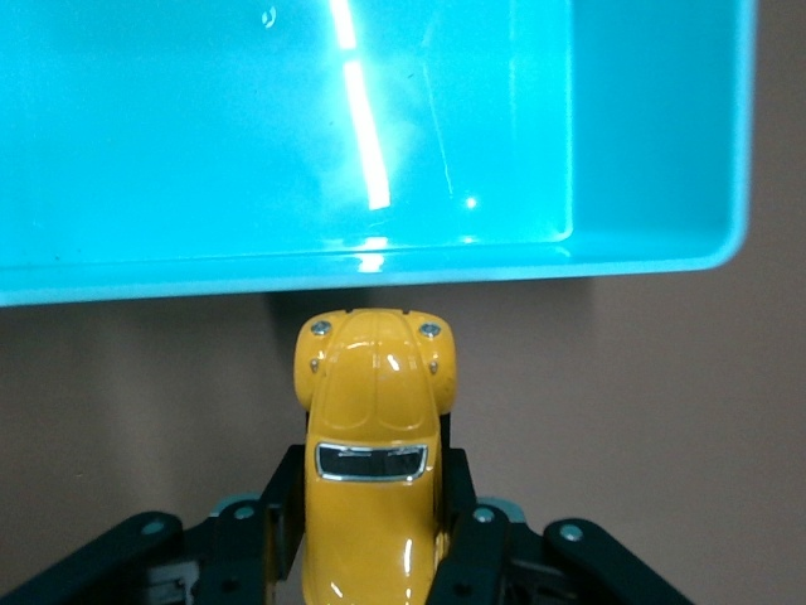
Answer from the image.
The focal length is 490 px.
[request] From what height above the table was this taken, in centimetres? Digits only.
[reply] 25.0
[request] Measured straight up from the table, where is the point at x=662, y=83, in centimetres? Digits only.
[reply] 6.8
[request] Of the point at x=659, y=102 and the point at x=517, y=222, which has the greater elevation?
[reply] point at x=659, y=102
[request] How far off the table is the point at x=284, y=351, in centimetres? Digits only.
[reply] 0.0
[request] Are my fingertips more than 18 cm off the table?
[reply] No.
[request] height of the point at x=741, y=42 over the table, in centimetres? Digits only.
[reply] 10.3
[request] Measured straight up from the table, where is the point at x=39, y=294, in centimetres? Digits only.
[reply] 9.5
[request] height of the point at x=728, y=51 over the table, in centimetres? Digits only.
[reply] 9.9
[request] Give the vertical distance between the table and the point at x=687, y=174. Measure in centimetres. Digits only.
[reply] 8.2
